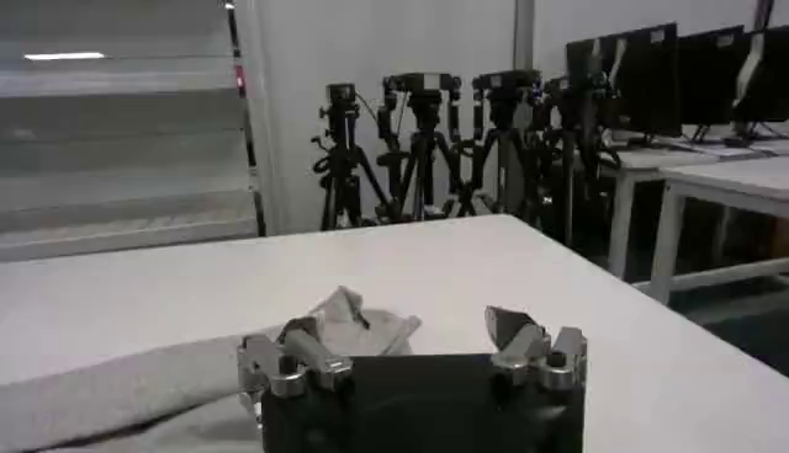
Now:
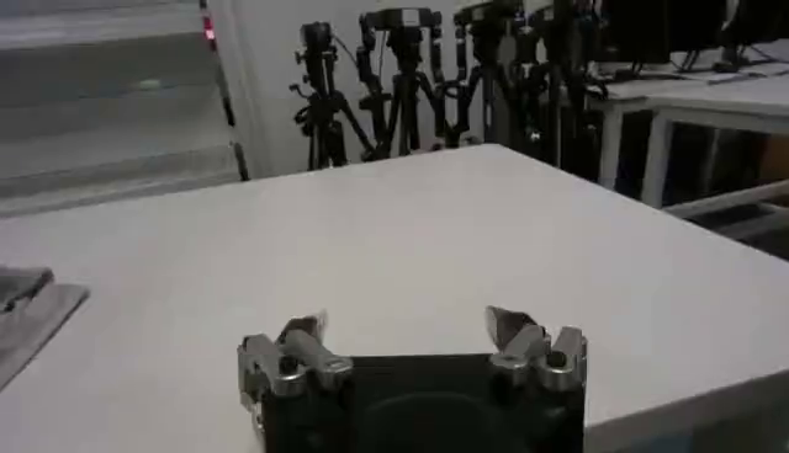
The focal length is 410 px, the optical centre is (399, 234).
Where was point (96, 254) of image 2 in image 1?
[111, 307]
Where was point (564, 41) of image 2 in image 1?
[577, 111]
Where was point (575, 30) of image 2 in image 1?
[588, 101]
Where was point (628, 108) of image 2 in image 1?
[639, 177]
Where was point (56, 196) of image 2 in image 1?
[77, 232]
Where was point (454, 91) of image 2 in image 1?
[469, 150]
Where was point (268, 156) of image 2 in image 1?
[285, 206]
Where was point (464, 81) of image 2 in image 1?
[479, 141]
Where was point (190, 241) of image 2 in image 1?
[203, 301]
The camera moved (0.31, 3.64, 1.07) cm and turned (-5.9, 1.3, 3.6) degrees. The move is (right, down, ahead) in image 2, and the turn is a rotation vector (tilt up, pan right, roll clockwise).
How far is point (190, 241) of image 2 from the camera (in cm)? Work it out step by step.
Same point in image 1: (203, 301)
Lens distortion: small
Corrected for the turn = (203, 301) rotated by (5.9, -1.3, -3.6) degrees = (197, 271)
Shift in y = 271 - 241 = 30 px
Pixels from centre = 271 - 234 = 37 px
Depth = (focal length * move down - pixels from centre * move ahead) / shift = (410 * 3.64 - 37 * 1.07) / 30 = (1492.4 - 39.59) / 30 = 1452.81 / 30 = 48.4 cm
